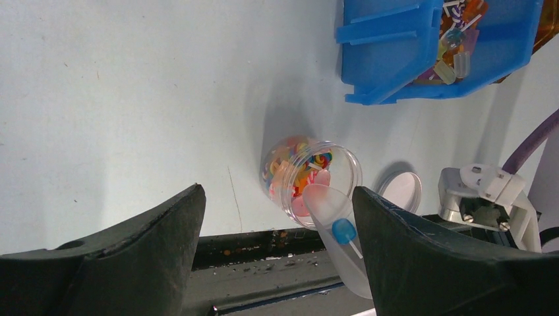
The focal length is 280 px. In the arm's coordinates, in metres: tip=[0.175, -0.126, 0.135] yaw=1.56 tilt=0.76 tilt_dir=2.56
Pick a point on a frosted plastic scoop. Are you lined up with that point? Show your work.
Frosted plastic scoop: at (325, 199)
Spot straight below the gripper: (212, 144)
Gap right in the picture: about 0.084 m
Gap up in the picture: about -0.047 m
Picture right, in the arm's axes = (cos(yaw), sin(yaw)) = (cos(1.56), sin(1.56)) = (0.011, 1.000)
Picture up, in the arm's axes = (-sin(yaw), cos(yaw)) = (-1.000, 0.011)
Move = gap right * picture right + gap up * picture up = 0.084 * (0.011, 1.000) + (-0.047) * (-1.000, 0.011) = (0.048, 0.083) m
Goal = tip + move = (0.175, -0.126) + (0.048, 0.083) = (0.223, -0.043) m
Distance to move = sqrt(0.048^2 + 0.083^2) = 0.096 m
Lined up (within 0.02 m)? 0.096 >= 0.02, so no
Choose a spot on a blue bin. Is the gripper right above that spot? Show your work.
Blue bin: at (387, 35)
Spot straight below the gripper: (212, 144)
Gap right in the picture: about 0.127 m
Gap up in the picture: about 0.093 m
Picture right, in the arm's axes = (cos(yaw), sin(yaw)) = (cos(1.56), sin(1.56)) = (0.011, 1.000)
Picture up, in the arm's axes = (-sin(yaw), cos(yaw)) = (-1.000, 0.011)
Move = gap right * picture right + gap up * picture up = 0.127 * (0.011, 1.000) + 0.093 * (-1.000, 0.011) = (-0.092, 0.128) m
Goal = tip + move = (0.175, -0.126) + (-0.092, 0.128) = (0.083, 0.002) m
Distance to move = sqrt((-0.092)^2 + 0.128^2) = 0.158 m
Lined up (within 0.02 m)? 0.158 >= 0.02, so no
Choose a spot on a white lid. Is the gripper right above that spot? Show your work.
White lid: at (401, 187)
Spot straight below the gripper: (212, 144)
Gap right in the picture: about 0.265 m
Gap up in the picture: about -0.088 m
Picture right, in the arm's axes = (cos(yaw), sin(yaw)) = (cos(1.56), sin(1.56)) = (0.011, 1.000)
Picture up, in the arm's axes = (-sin(yaw), cos(yaw)) = (-1.000, 0.011)
Move = gap right * picture right + gap up * picture up = 0.265 * (0.011, 1.000) + (-0.088) * (-1.000, 0.011) = (0.091, 0.264) m
Goal = tip + move = (0.175, -0.126) + (0.091, 0.264) = (0.266, 0.138) m
Distance to move = sqrt(0.091^2 + 0.264^2) = 0.279 m
Lined up (within 0.02 m)? 0.279 >= 0.02, so no
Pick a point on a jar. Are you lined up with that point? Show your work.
Jar: at (325, 158)
Spot straight below the gripper: (212, 144)
Gap right in the picture: about 0.108 m
Gap up in the picture: about -0.020 m
Picture right, in the arm's axes = (cos(yaw), sin(yaw)) = (cos(1.56), sin(1.56)) = (0.011, 1.000)
Picture up, in the arm's axes = (-sin(yaw), cos(yaw)) = (-1.000, 0.011)
Move = gap right * picture right + gap up * picture up = 0.108 * (0.011, 1.000) + (-0.020) * (-1.000, 0.011) = (0.021, 0.108) m
Goal = tip + move = (0.175, -0.126) + (0.021, 0.108) = (0.196, -0.018) m
Distance to move = sqrt(0.021^2 + 0.108^2) = 0.110 m
Lined up (within 0.02 m)? 0.110 >= 0.02, so no
